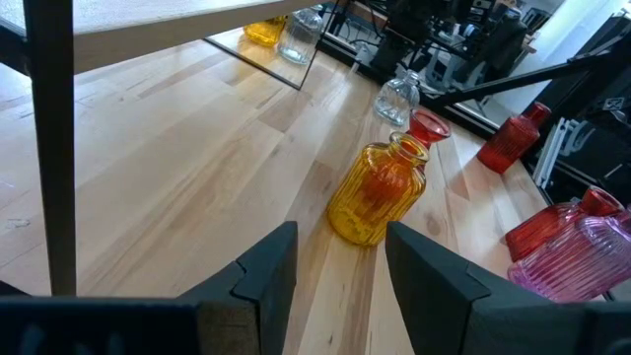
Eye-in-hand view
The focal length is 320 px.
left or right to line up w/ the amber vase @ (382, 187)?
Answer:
right
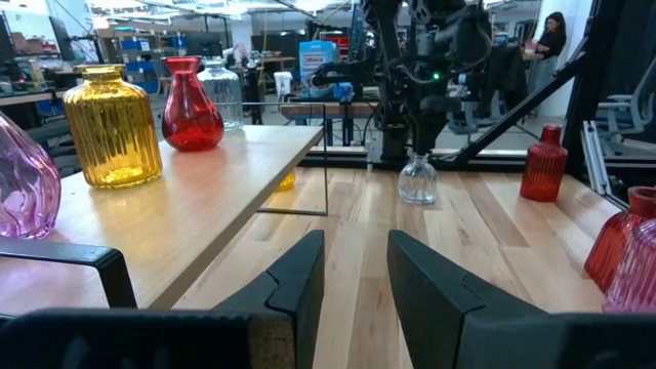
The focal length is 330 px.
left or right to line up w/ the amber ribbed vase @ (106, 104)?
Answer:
left
